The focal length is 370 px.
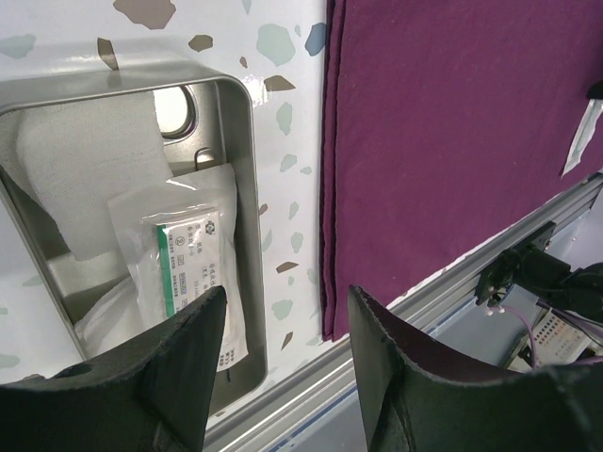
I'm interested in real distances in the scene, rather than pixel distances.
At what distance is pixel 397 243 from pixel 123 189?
0.228m

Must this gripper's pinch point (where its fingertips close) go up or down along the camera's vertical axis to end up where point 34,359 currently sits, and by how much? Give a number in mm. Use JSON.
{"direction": "down", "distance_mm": 37}

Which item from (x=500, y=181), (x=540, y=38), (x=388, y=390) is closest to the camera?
(x=388, y=390)

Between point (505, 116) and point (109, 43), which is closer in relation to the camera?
point (109, 43)

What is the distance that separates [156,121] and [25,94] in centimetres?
4.5

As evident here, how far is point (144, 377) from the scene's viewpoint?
6.9cm

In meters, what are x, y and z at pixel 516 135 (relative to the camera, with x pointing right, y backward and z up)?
(0.207, -0.361, 0.093)

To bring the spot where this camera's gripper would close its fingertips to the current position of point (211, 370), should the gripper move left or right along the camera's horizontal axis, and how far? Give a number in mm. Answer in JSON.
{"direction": "left", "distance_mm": 24}

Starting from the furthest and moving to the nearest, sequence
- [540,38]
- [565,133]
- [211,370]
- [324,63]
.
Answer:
[565,133], [540,38], [324,63], [211,370]

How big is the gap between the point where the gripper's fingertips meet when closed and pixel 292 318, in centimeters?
14.2

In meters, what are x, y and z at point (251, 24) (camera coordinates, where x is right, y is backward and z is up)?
(-0.024, -0.158, 0.089)

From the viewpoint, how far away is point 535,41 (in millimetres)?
301

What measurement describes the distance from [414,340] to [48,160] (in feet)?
0.425

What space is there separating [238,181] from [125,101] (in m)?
0.061

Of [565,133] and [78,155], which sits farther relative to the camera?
[565,133]

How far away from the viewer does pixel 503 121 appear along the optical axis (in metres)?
0.331

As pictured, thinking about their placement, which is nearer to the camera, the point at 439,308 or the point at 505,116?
the point at 505,116

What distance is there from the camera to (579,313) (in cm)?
47.2

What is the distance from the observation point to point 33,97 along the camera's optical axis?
4.20 inches

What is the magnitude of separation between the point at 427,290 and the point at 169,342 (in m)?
0.384

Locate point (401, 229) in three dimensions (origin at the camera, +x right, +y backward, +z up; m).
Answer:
(0.079, -0.310, 0.000)

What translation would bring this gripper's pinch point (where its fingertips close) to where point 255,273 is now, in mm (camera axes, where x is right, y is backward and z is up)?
(-20, -52, 0)

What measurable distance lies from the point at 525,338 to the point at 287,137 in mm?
959

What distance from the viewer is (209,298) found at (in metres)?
0.126

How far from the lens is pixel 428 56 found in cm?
23.0

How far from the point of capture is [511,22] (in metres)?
0.267

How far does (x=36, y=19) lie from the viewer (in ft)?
0.382
